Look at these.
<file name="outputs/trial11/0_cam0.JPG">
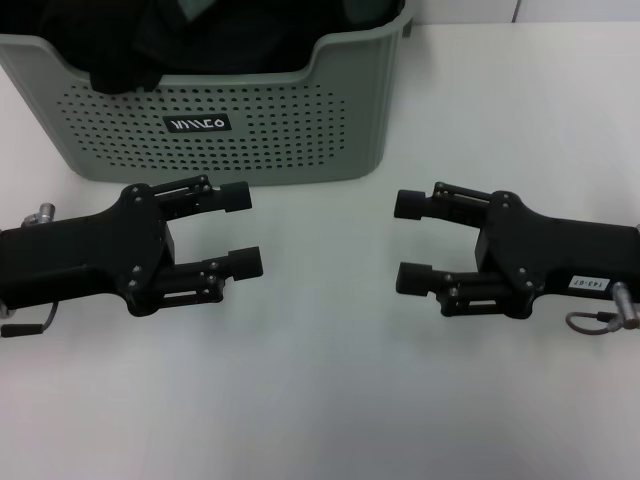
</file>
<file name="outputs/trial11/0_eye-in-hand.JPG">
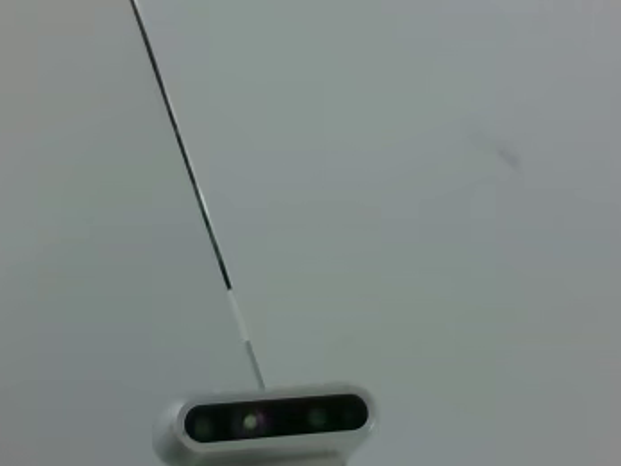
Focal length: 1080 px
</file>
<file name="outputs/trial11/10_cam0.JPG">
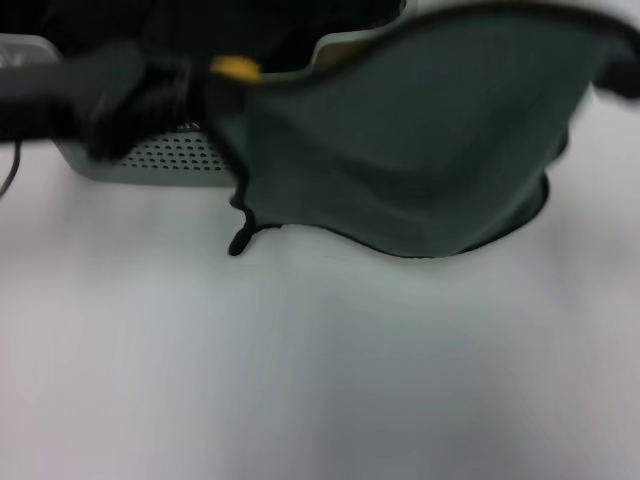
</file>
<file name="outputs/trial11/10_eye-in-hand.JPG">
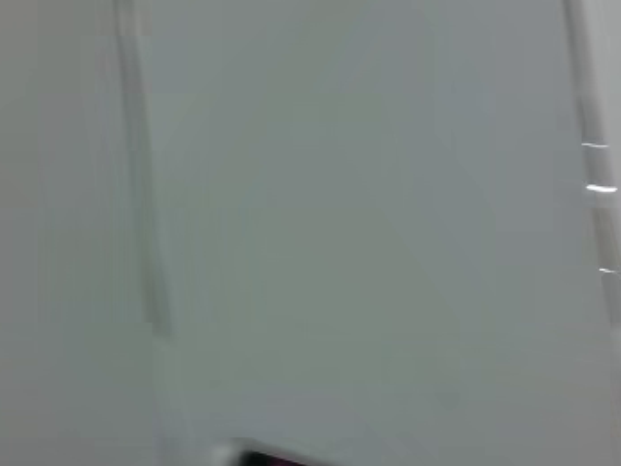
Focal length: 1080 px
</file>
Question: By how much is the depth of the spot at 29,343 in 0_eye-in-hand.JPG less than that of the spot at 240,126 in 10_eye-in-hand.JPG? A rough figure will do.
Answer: 13 centimeters

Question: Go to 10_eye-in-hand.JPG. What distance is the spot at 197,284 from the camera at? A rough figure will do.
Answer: 85 centimeters

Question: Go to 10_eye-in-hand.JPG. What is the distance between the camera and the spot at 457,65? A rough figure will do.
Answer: 94 centimeters

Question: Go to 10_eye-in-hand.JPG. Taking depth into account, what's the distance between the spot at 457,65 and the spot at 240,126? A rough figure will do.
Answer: 20 centimeters

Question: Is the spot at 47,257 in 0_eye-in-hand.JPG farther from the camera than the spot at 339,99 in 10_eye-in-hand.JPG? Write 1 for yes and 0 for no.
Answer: 0

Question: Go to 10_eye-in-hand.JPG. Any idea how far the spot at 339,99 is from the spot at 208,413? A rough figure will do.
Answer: 28 centimeters

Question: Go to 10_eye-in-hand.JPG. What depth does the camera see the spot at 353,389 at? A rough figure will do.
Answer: 87 centimeters

